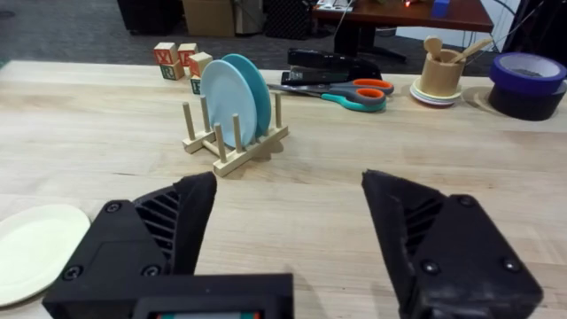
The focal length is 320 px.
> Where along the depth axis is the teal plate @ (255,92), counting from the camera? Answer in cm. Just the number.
39
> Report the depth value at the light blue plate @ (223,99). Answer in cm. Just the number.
42
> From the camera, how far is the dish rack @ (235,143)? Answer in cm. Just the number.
41
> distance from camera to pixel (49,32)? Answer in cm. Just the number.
332
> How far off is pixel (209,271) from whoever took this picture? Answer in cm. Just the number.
31
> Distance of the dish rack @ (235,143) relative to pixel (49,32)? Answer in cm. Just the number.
396
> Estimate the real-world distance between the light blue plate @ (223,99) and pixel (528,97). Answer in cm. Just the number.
44
